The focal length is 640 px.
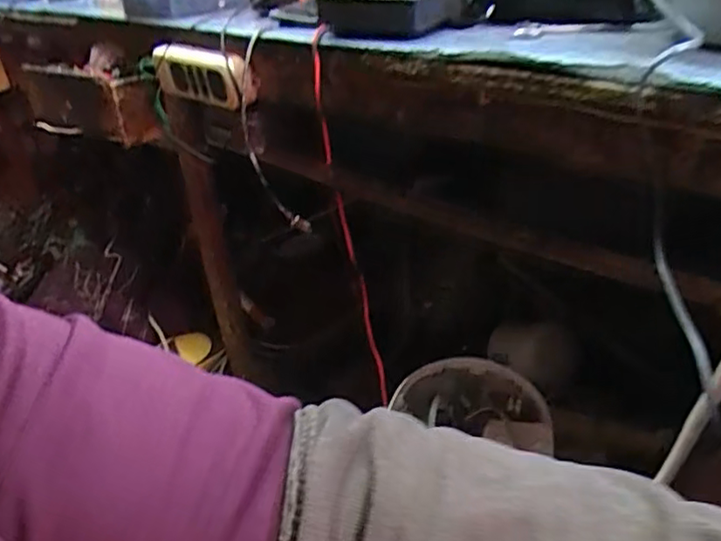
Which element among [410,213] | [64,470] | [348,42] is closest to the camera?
[64,470]

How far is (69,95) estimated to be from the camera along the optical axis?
95.3 cm

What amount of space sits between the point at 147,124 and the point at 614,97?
0.655 meters

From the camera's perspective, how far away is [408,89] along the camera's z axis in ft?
1.724

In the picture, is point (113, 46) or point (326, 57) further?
point (113, 46)

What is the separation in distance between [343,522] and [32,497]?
0.096 m

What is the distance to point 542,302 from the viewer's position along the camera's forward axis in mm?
1092

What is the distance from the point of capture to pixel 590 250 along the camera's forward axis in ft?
1.832

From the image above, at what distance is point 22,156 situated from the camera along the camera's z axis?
172.8 centimetres

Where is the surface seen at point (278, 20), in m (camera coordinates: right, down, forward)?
(-0.083, -0.253, 0.643)

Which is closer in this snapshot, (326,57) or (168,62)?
(326,57)

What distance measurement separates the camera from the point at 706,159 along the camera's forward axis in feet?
1.276

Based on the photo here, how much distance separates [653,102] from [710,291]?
0.605 feet

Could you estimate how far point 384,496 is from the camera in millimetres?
208

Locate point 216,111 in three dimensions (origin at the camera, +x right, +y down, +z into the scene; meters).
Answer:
(-0.174, -0.193, 0.770)

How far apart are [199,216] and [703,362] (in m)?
0.830

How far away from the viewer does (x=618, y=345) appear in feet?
3.397

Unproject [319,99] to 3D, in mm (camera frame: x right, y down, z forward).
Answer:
(-39, -163, 603)

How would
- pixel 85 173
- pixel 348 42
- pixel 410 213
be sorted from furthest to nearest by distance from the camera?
1. pixel 85 173
2. pixel 410 213
3. pixel 348 42

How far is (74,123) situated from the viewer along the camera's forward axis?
97.8 cm

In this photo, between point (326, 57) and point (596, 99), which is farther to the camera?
point (326, 57)

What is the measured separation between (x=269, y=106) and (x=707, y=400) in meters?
0.508

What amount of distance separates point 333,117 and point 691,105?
0.357 m
